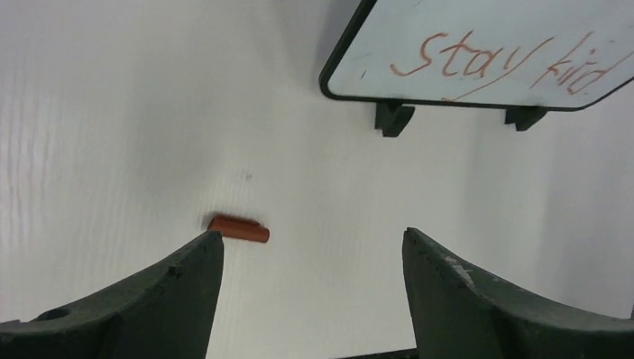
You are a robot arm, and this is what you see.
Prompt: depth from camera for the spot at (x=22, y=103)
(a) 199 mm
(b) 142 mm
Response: a

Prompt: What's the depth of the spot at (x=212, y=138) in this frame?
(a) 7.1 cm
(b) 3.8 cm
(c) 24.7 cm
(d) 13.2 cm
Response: c

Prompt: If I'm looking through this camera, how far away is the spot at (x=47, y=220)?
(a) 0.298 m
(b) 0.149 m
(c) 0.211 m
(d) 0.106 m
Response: c

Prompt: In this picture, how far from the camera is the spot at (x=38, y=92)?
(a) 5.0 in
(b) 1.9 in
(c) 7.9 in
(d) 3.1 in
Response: c

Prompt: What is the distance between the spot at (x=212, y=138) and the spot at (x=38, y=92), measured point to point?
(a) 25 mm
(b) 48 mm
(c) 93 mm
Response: c

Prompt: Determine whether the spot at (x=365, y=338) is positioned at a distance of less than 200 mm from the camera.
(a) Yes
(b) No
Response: b

